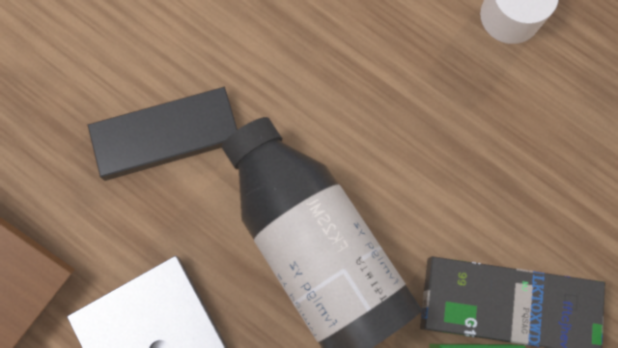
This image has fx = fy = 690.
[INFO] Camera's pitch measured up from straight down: 12°
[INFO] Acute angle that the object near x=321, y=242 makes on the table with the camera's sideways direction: 57°
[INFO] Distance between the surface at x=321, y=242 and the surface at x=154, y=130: 119 millimeters
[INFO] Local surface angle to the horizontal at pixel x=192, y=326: 0°
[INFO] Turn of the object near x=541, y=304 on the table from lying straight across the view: 8°
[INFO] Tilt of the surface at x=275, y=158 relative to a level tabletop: 31°
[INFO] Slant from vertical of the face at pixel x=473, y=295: 90°
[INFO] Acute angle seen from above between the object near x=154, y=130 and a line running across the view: 17°
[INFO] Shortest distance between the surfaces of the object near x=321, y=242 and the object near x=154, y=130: 4 millimeters
